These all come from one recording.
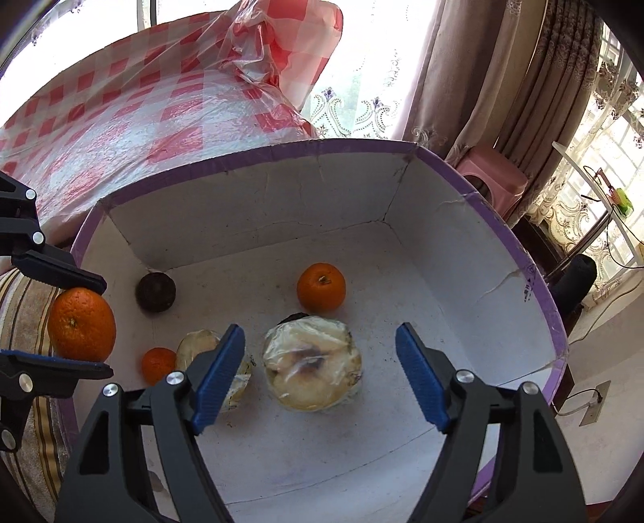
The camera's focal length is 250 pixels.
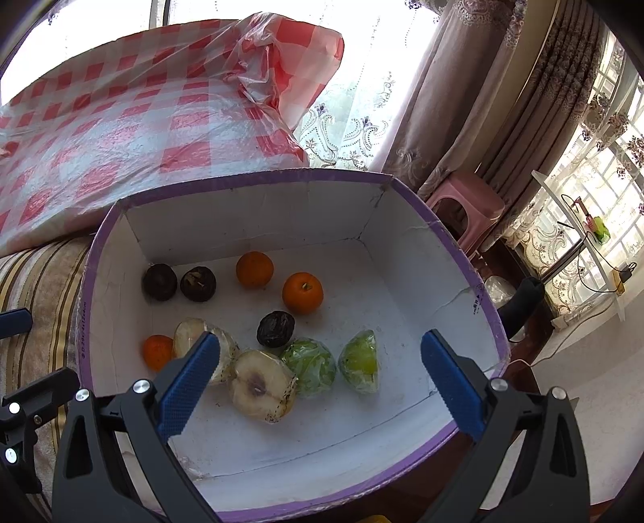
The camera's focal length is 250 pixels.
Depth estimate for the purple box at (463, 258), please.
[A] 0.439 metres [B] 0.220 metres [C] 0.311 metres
B

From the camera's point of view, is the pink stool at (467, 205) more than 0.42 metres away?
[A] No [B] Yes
B

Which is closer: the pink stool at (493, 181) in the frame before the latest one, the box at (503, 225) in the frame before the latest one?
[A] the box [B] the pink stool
A

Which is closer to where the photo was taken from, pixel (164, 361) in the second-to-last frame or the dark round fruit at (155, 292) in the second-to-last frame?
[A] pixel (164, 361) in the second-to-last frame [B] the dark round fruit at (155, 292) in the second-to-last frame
A

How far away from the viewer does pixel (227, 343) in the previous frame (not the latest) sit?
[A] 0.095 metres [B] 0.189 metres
A

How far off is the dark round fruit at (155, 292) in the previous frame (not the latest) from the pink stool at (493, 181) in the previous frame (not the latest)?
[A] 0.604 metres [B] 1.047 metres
B

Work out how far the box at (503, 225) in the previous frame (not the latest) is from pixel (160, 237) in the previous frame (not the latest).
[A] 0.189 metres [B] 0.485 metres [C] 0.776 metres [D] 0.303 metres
D

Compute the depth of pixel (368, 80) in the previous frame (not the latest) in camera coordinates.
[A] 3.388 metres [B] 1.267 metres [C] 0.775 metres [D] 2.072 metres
C

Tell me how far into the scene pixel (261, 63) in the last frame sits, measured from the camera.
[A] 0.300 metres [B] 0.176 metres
A

